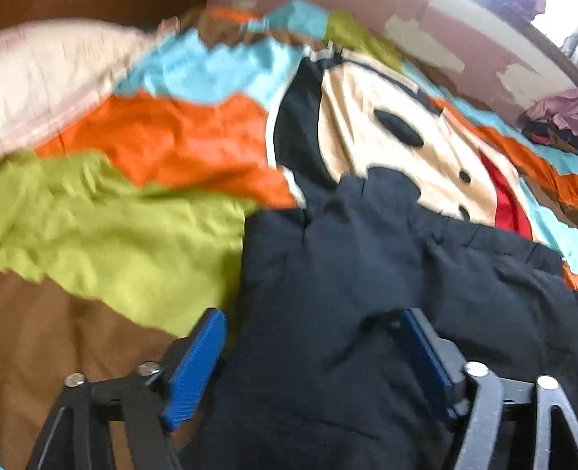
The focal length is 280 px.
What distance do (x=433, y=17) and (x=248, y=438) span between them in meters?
1.31

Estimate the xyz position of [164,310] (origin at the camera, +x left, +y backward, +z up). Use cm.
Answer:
(10.3, -20.5, -6.0)

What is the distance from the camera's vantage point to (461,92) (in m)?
0.87

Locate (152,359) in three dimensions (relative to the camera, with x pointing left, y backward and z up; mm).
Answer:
(99, -165, -87)

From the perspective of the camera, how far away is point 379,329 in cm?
14.2

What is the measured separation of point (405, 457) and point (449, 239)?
169 millimetres

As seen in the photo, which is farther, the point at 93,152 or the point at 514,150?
the point at 514,150

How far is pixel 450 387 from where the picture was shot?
0.06 metres

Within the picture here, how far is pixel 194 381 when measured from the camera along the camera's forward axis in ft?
0.26

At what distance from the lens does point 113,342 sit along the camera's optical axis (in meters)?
0.16

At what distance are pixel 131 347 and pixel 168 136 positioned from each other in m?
0.30

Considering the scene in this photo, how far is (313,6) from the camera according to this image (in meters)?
0.75

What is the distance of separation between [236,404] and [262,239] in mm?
110

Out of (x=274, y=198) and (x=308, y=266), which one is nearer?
(x=308, y=266)

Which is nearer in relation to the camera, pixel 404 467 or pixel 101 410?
pixel 101 410

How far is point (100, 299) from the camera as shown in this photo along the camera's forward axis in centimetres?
18.6

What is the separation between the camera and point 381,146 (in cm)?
43.6

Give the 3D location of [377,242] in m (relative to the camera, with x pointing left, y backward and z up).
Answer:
(-0.060, -0.183, -0.005)

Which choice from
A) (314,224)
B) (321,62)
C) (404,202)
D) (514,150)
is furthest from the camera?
(514,150)

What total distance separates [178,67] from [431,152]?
508 millimetres

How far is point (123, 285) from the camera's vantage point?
8.22 inches

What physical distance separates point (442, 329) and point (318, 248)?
0.09 meters

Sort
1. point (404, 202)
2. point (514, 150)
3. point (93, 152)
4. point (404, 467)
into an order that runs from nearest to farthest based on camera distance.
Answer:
point (404, 467), point (404, 202), point (93, 152), point (514, 150)
